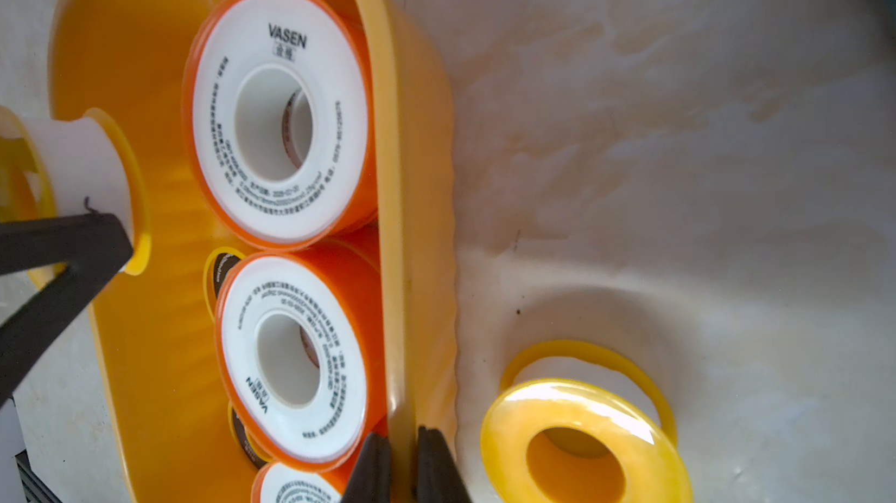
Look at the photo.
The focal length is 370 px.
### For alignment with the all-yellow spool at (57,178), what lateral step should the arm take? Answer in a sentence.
It comes to 0.107m left.

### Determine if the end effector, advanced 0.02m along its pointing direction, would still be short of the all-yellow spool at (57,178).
Yes.

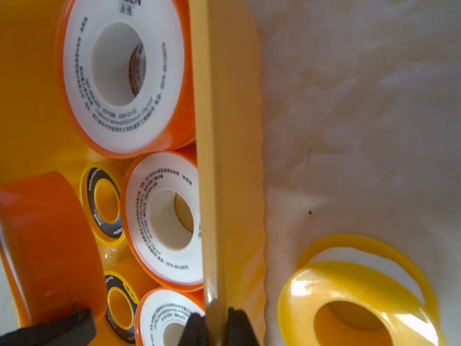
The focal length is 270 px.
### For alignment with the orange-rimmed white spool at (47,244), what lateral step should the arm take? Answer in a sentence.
It comes to 0.066m left.

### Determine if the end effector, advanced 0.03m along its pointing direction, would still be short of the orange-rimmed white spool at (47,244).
No.

